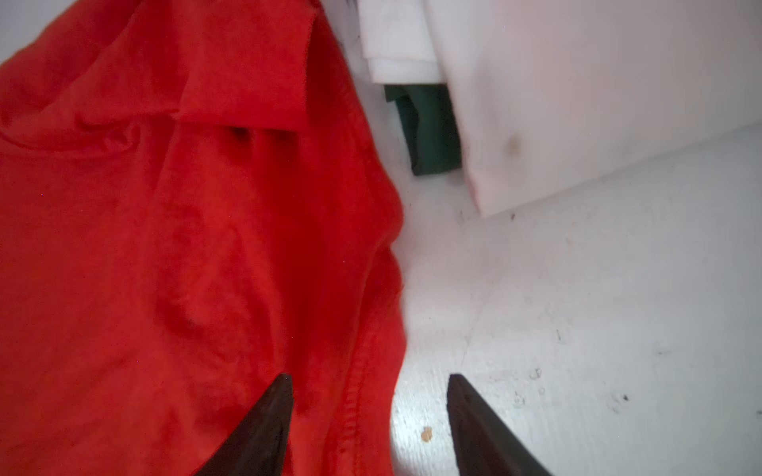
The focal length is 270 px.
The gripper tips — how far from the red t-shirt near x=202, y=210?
Something like 4.6 inches.
